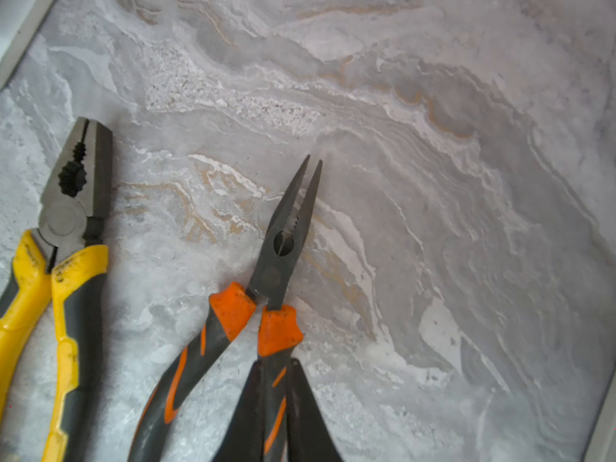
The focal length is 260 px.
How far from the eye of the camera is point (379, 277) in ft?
0.461

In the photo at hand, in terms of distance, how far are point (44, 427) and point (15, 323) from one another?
52 mm

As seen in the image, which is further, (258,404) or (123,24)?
(123,24)

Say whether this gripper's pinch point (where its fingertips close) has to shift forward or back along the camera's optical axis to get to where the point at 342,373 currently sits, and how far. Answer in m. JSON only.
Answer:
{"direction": "forward", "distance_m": 0.041}

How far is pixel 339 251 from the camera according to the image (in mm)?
137

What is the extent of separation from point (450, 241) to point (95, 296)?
17.7cm

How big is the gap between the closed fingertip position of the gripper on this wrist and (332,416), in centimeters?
5.9

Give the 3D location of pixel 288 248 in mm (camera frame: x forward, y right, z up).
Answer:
(123, -10, -8)

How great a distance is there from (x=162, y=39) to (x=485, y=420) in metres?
0.250

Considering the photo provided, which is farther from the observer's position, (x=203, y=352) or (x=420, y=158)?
(x=420, y=158)

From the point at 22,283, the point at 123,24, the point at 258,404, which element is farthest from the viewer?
the point at 123,24

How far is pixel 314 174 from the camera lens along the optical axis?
13.1 cm

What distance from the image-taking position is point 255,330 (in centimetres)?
12.8

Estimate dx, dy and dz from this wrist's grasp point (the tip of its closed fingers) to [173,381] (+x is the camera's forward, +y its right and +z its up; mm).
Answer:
(14, -50, -13)

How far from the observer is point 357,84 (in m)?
0.142

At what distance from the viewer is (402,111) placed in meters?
0.145

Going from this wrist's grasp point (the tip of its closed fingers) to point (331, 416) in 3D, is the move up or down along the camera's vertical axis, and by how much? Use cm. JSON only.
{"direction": "down", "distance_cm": 3.8}

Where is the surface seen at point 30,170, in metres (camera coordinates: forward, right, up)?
(0.113, -0.138, 0.028)

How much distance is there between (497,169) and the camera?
15.3cm

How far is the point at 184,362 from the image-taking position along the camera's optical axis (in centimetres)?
11.1

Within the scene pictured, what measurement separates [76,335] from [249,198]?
3.73 inches

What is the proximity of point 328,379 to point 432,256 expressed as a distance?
0.266ft

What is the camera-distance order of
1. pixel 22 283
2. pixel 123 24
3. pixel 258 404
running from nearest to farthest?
pixel 258 404
pixel 22 283
pixel 123 24

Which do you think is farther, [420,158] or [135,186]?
[420,158]

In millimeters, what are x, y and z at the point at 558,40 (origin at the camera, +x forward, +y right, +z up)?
(162, 140, 100)

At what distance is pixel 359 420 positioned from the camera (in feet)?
0.448

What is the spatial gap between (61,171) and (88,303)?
0.056m
